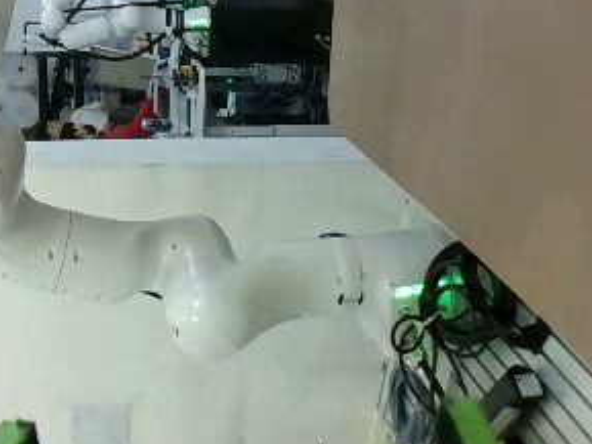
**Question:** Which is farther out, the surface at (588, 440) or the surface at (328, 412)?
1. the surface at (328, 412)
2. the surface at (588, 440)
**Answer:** 1. the surface at (328, 412)

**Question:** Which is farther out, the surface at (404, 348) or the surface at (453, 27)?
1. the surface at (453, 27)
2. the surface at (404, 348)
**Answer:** 2. the surface at (404, 348)

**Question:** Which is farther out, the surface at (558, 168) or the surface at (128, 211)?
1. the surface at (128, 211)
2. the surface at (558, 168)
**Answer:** 1. the surface at (128, 211)

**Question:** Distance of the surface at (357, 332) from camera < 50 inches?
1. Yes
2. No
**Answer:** 2. No

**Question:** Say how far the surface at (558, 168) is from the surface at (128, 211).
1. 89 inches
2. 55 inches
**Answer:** 2. 55 inches

